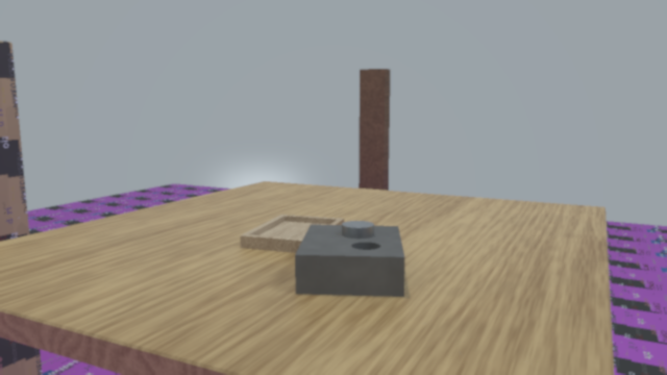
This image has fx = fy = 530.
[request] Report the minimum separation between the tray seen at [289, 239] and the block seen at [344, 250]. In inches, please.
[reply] 0.4
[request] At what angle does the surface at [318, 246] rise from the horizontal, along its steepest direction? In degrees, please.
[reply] 0
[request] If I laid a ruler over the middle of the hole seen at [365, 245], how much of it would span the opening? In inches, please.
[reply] 1.3
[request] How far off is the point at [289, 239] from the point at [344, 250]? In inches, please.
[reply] 6.3
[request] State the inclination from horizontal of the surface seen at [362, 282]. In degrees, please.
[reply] 90
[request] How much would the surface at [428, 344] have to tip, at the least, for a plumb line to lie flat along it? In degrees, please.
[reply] 90
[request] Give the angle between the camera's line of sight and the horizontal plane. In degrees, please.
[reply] 9
